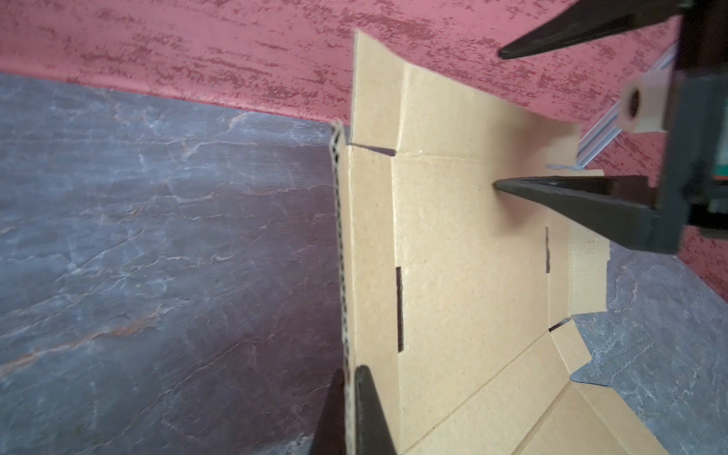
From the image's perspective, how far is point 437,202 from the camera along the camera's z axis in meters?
0.140

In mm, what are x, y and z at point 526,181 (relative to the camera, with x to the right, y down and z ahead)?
(95, -25, 170)

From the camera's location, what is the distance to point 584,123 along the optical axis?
2.007 ft

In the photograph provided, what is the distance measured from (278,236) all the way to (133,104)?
213 mm

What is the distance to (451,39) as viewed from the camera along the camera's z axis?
38.5 centimetres

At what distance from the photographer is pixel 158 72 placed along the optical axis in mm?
312

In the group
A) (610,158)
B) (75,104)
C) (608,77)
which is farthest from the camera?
(610,158)

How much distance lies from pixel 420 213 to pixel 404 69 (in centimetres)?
5.9

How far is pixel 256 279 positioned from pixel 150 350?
74 mm

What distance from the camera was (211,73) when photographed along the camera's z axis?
0.329 m

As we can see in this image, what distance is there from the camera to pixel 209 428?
5.99 inches

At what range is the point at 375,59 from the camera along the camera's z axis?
107mm

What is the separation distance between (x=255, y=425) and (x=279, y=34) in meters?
0.354

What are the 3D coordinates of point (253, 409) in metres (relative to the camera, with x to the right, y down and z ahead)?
(-0.065, 0.099, 0.164)

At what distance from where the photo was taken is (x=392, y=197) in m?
0.119

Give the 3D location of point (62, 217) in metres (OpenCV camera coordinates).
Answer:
(-0.215, -0.007, 0.191)

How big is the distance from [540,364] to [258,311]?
0.661 ft

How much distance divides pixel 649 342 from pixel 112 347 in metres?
0.501

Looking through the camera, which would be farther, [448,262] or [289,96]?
[289,96]

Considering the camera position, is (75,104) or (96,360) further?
(75,104)

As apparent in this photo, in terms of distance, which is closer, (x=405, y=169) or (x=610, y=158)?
(x=405, y=169)

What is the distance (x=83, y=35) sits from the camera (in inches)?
10.64

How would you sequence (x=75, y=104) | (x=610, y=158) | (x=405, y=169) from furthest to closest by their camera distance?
1. (x=610, y=158)
2. (x=75, y=104)
3. (x=405, y=169)
